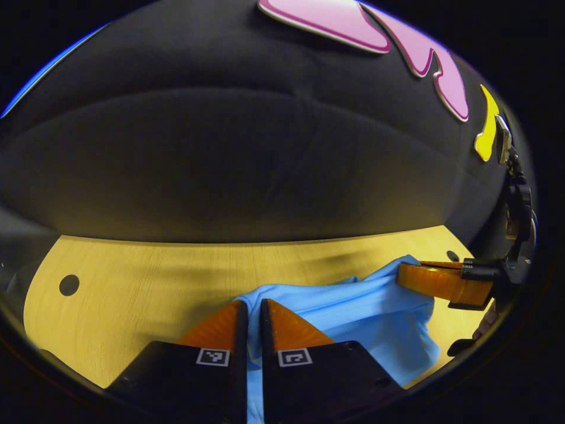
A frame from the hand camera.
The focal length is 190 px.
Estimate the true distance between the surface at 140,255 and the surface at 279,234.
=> 23.5 cm or so.
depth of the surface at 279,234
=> It's roughly 28.0 cm from the lens.
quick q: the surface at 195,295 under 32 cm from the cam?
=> Yes.
